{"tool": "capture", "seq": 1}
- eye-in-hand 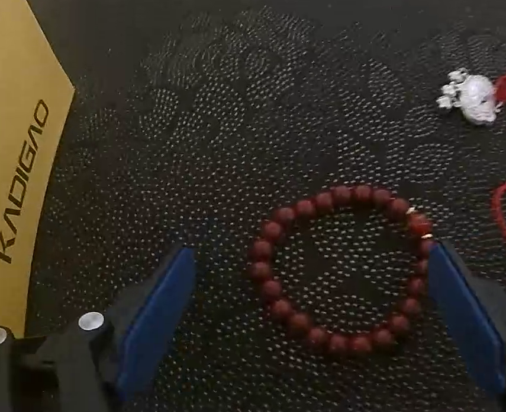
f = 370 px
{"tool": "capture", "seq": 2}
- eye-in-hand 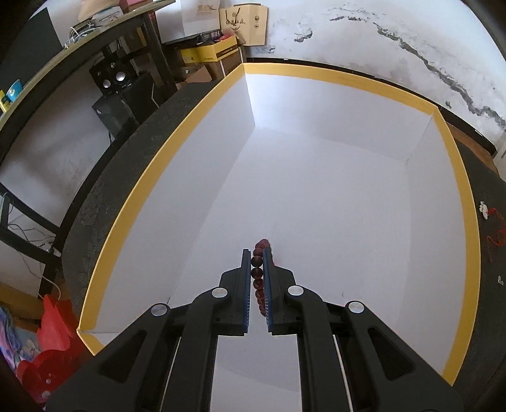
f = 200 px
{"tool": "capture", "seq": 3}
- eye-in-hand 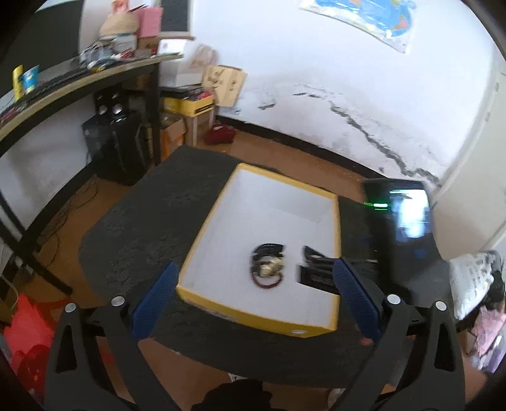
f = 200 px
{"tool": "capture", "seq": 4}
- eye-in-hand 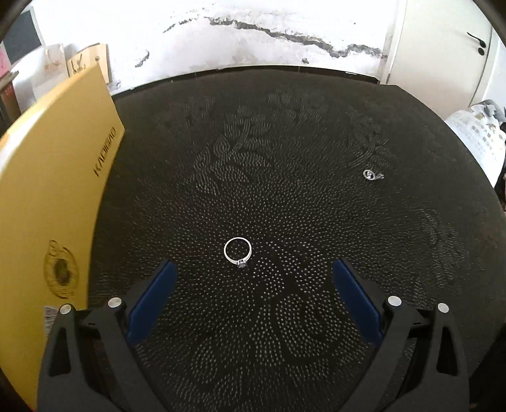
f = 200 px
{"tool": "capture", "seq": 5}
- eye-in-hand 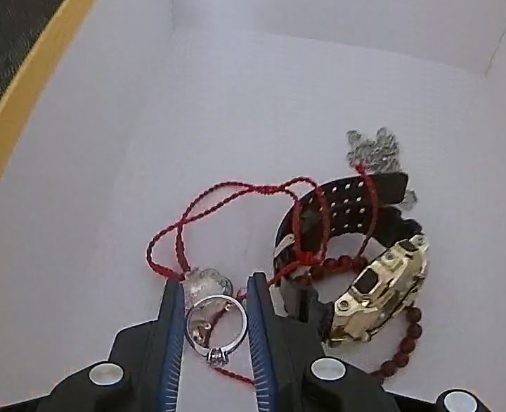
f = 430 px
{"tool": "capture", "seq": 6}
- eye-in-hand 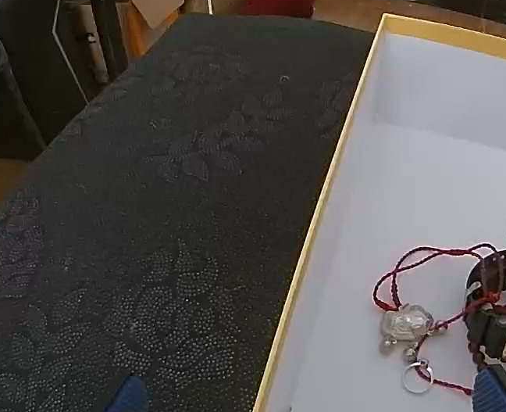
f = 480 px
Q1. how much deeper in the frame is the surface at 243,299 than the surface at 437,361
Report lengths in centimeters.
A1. 4.4

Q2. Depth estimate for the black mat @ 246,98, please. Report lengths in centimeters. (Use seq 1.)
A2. 16.4

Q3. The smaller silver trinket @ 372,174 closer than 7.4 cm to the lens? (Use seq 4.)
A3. no

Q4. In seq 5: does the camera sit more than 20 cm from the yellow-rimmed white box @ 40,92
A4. no

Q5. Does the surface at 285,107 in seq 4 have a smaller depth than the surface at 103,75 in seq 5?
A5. no

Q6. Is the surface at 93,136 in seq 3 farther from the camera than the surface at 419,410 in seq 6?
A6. yes

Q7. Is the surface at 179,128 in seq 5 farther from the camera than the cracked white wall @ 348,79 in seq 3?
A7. no

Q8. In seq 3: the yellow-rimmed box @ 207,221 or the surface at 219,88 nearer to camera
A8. yellow-rimmed box @ 207,221

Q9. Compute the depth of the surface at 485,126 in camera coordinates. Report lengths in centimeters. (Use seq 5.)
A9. 25.5

